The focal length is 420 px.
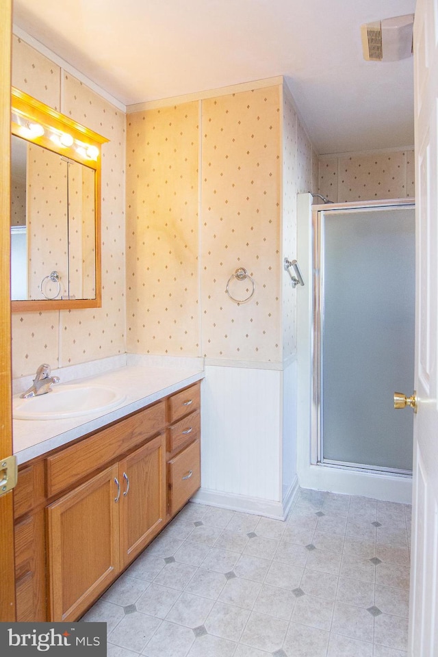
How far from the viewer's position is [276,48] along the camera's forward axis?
6.79 feet

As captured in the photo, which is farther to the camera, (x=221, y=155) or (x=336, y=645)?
(x=221, y=155)

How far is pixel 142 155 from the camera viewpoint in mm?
2686

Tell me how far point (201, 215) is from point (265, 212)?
401 mm

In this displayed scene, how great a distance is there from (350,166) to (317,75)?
4.82 ft

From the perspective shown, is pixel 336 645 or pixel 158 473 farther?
pixel 158 473

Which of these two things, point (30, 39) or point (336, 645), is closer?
point (336, 645)

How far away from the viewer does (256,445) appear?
250cm

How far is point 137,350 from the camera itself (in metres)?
2.76

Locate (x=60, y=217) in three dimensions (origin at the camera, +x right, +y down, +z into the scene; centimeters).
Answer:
(-79, -56, 212)

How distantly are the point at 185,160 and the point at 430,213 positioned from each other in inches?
72.1

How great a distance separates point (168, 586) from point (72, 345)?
4.16ft

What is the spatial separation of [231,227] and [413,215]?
3.71 ft

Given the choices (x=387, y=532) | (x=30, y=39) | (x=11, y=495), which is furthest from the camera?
(x=387, y=532)

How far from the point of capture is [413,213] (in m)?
2.60

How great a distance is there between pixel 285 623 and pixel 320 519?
84 centimetres

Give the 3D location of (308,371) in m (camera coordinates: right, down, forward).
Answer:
(0.61, 0.29, 2.85)

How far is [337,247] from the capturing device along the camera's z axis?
2.82 meters

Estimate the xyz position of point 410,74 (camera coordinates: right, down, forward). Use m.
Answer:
(1.04, -1.39, 2.31)

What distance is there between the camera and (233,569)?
6.53 feet

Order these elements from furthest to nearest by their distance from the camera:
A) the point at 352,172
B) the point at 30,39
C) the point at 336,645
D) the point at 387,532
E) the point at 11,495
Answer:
the point at 352,172 → the point at 387,532 → the point at 30,39 → the point at 336,645 → the point at 11,495

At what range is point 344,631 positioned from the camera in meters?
1.62

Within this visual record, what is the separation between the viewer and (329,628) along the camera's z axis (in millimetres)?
1637
